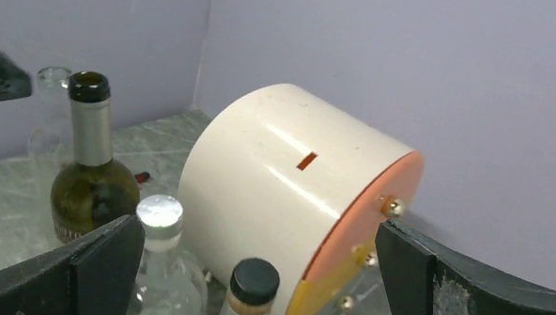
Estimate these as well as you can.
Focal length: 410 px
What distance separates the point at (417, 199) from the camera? 571 millimetres
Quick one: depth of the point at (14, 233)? 515 millimetres
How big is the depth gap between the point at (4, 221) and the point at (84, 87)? 241 millimetres
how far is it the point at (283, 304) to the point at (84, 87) 237 millimetres
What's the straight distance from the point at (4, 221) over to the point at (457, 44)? 615 millimetres
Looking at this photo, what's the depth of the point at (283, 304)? 354 millimetres
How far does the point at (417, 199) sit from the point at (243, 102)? 300 millimetres
